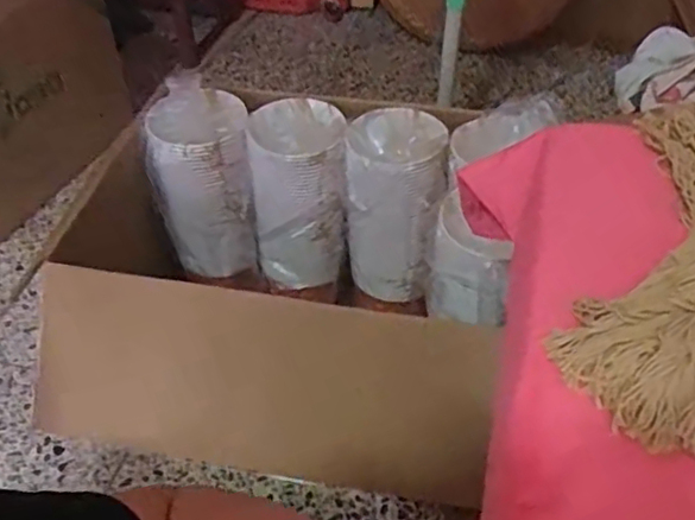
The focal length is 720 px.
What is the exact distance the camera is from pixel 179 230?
52.35 inches

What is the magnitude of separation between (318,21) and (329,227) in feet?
5.268

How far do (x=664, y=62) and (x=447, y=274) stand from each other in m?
0.564

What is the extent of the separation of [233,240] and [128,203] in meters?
0.196

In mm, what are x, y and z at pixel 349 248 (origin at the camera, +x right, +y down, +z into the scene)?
(4, -20, 1278)

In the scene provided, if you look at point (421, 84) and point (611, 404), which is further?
point (421, 84)

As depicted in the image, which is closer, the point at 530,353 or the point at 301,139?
the point at 530,353

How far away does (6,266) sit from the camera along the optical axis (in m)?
1.610

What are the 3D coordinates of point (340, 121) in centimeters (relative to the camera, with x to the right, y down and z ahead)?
(-1.2, -23.2, 120.4)

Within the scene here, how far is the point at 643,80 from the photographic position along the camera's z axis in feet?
3.996

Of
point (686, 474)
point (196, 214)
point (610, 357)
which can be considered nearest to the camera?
point (686, 474)

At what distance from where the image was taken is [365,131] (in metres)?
1.183

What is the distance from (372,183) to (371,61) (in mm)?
1189

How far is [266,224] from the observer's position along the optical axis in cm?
127.8

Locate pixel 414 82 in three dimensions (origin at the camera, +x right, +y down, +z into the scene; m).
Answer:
(0.199, -0.530, 2.145)

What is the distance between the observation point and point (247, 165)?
3.870 feet

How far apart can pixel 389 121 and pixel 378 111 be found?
40 millimetres

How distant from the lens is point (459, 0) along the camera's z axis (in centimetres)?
154.6

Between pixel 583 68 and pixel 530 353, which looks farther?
pixel 583 68

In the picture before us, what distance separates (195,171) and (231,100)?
145 millimetres

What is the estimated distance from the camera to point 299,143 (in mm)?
1154

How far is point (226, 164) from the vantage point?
1180mm

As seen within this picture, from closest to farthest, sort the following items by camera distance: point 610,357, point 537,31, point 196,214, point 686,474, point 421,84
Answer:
point 686,474 < point 610,357 < point 196,214 < point 421,84 < point 537,31
